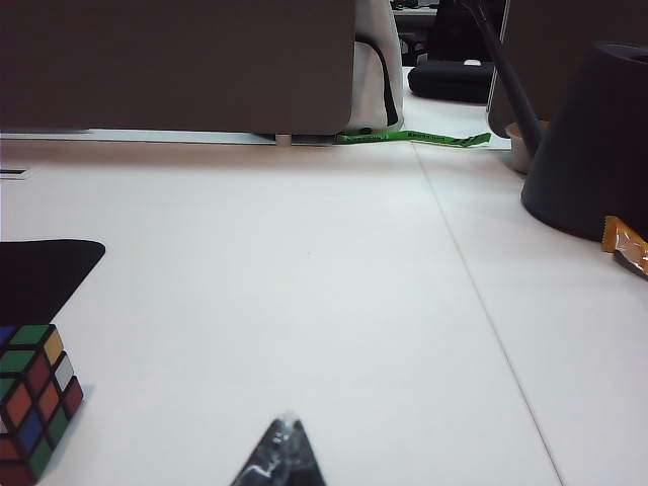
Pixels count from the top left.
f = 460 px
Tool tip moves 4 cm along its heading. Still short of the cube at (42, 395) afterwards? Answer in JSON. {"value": true}
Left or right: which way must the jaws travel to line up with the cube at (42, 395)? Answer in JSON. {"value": "left"}
